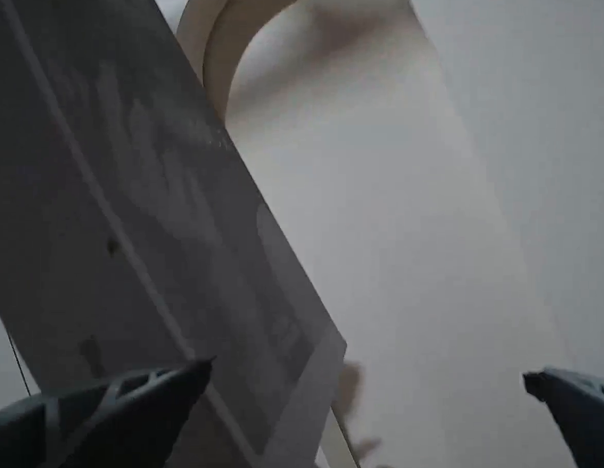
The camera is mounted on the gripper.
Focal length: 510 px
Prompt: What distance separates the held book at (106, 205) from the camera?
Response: 13 cm

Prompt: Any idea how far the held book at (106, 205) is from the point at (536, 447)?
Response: 167 cm

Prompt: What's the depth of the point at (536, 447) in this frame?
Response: 144 cm

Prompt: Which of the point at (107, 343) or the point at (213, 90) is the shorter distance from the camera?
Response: the point at (107, 343)

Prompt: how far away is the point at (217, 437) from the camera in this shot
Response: 12 cm

